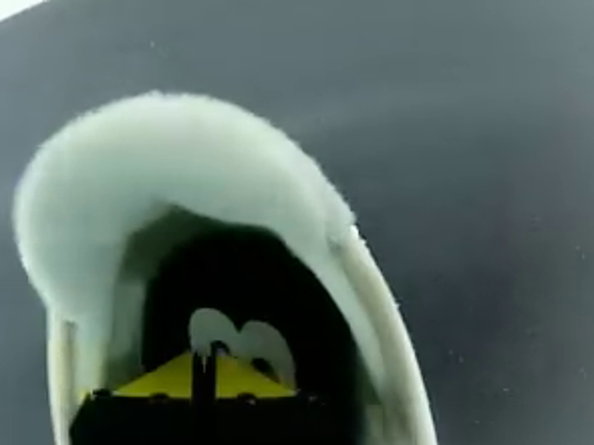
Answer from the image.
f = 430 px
I want to know how far the surface at [47, 41] is from the camera. Approximately 17.7 cm.
Need to know the nearer one: the surface at [133, 33] or the surface at [93, 413]. The surface at [93, 413], it seems.
Please tell me the depth of the surface at [17, 27] as seen from the camera. That's 18.0 cm.
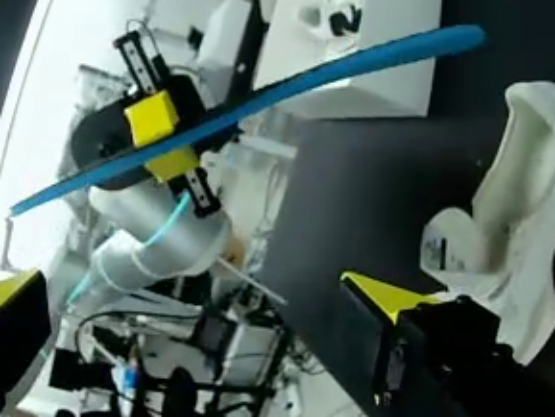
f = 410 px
I want to know how far the surface at [43, 22] is from the camera. Approximately 377.3 cm.
Need to know the nearer one: the shoe at [519, 191] or the surface at [102, 12]. The shoe at [519, 191], it seems.
Please tell me the depth of the surface at [252, 45] as seen from the camera. That's 163.2 cm.
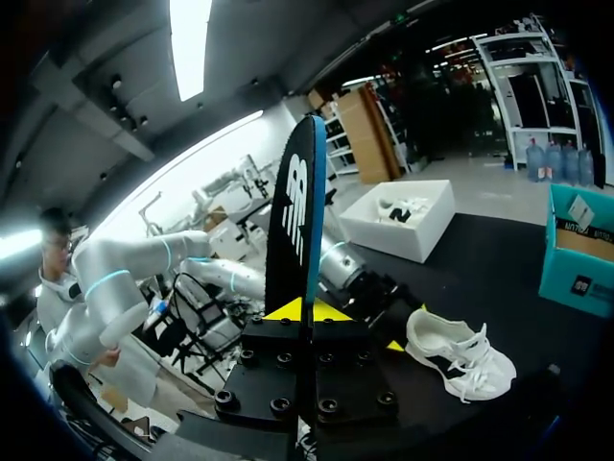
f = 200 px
I want to know how far the surface at [391, 125] is from the camera. Approximately 295.7 cm.
Need to know the nearer one: the surface at [344, 215] or the surface at [407, 273]. The surface at [407, 273], it seems.
Please tell me the depth of the surface at [291, 71] as seen from the camera. That's 388.6 cm.
